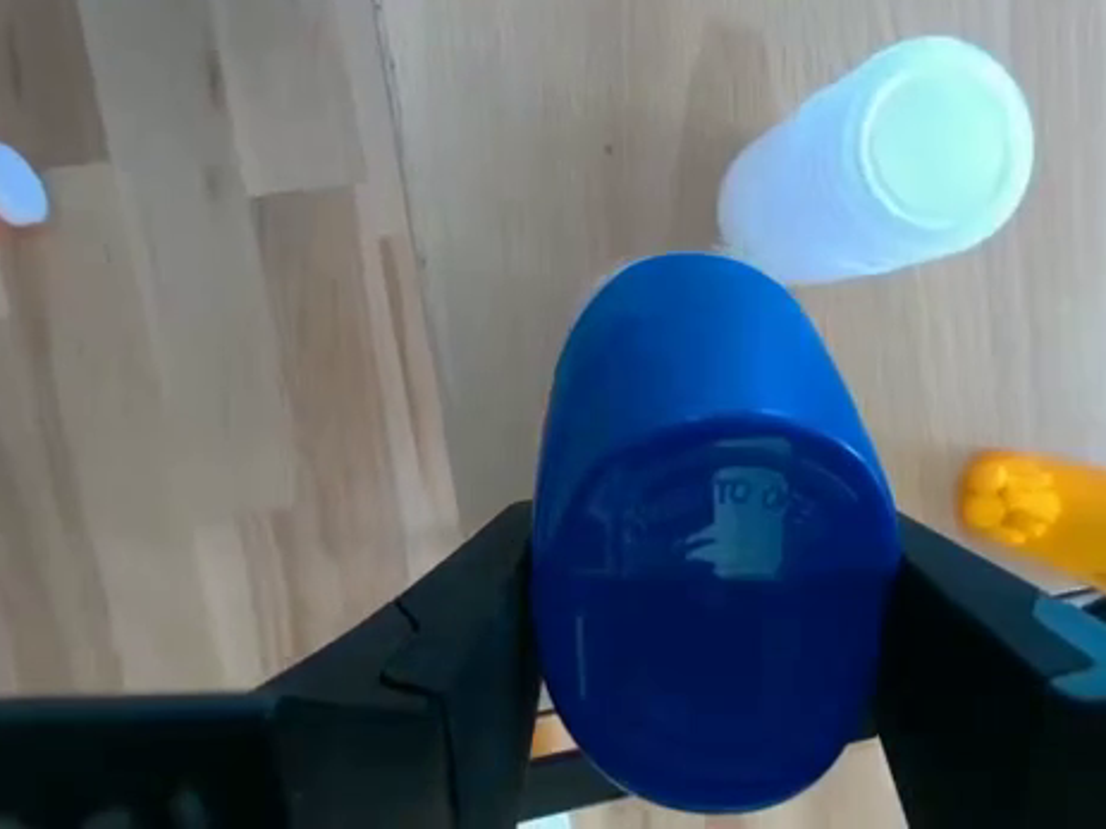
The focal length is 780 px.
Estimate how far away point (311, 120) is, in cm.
28.7
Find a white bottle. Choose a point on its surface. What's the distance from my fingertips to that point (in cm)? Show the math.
Where the fingertips would meet: at (701, 534), depth: about 10.9 cm
White bottle: at (877, 185), depth: about 10.8 cm
Forward = object depth - fingertip depth = 10.8 - 10.9 = -0.1 cm
Right of the fingertips: about 2.4 cm
Down from the fingertips: about -4.9 cm
Distance = sqrt(forward^2 + right^2 + down^2) = sqrt((-0.1)^2 + 2.4^2 + (-4.9)^2) = 5.5 cm
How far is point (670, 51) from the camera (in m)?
0.162
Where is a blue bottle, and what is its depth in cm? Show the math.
Position in the image: (717, 553)
Opposite edges: (536, 532), (894, 532)
Size in the image = 894 - 536 = 358 px
True size: about 3.7 cm
Depth = focal length * true size / size in the image = 780 * 3.7 / 358 = 8.1 cm
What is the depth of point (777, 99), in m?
0.166
